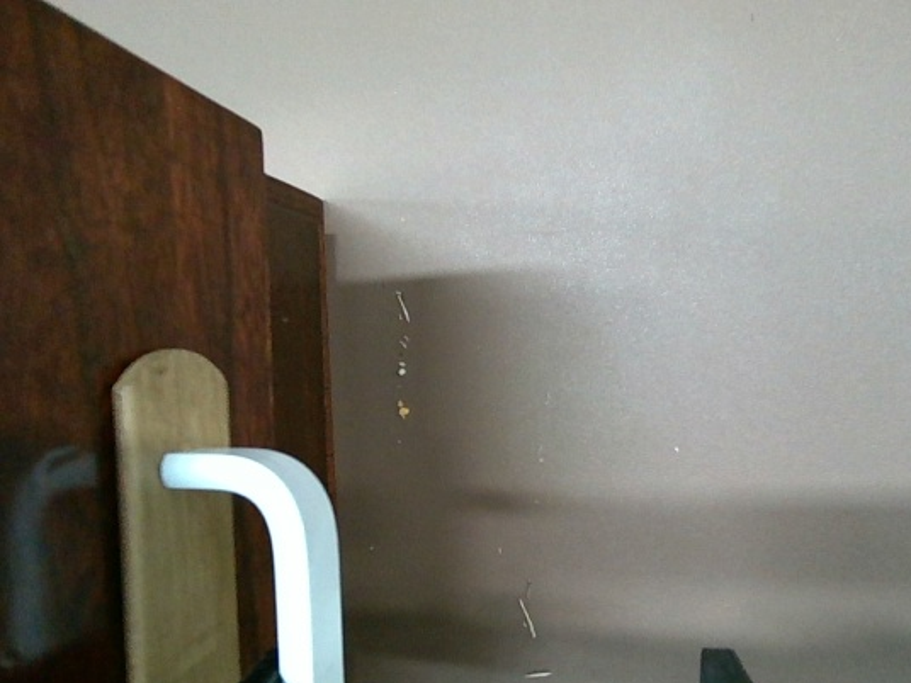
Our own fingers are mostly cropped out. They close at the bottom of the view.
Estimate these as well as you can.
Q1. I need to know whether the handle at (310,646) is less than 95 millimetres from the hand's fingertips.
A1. Yes.

